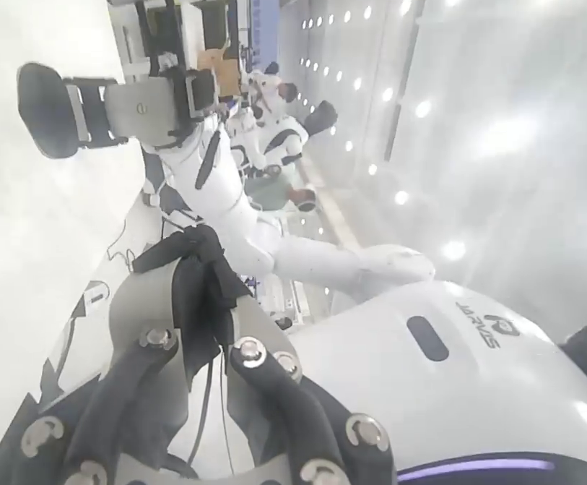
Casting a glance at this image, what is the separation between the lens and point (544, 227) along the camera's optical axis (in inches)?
175.91

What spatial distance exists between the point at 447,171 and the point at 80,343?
207.05 inches

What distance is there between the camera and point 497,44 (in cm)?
473.4

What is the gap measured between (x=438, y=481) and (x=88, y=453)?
1.393 feet

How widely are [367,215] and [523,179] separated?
92.02 inches

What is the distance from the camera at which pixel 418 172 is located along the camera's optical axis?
18.979ft

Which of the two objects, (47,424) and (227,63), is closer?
(47,424)

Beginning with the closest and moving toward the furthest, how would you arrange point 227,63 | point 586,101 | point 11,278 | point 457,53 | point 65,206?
point 11,278, point 65,206, point 227,63, point 586,101, point 457,53

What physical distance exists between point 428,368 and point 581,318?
15.773 feet

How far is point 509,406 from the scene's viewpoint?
0.381 m

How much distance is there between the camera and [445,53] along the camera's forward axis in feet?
17.272

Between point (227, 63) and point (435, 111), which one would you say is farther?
point (435, 111)

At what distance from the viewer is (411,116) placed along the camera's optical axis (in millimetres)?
5803

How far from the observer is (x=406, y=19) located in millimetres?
5746

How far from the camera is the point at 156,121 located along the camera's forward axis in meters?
0.245

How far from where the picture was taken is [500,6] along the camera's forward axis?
468.3 centimetres

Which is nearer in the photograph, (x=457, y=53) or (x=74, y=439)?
(x=74, y=439)

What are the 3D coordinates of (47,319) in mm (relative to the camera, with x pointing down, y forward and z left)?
(99, 341, 315)

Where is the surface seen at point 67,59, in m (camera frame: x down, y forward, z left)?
(-0.281, 0.445, 0.347)

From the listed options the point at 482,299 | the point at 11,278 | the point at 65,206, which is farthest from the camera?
the point at 482,299

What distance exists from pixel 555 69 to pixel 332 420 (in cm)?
524.7

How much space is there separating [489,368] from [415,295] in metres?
0.128

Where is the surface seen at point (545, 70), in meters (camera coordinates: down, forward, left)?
(-1.763, 4.374, -2.501)
